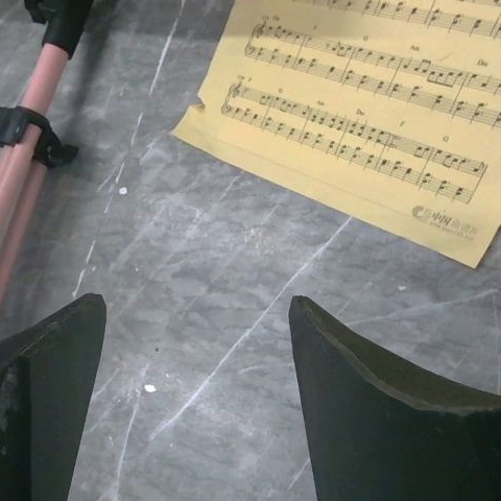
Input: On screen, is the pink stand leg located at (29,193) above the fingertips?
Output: Yes.
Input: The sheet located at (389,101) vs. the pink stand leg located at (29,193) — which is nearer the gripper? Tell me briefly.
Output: Closer one's the sheet.
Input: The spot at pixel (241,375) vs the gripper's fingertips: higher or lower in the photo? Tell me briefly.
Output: In the photo, the spot at pixel (241,375) appears lower than the gripper's fingertips.
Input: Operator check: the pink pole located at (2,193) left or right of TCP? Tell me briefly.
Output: Left, that's it.
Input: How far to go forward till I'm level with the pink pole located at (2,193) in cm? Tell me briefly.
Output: About 14.7 cm.
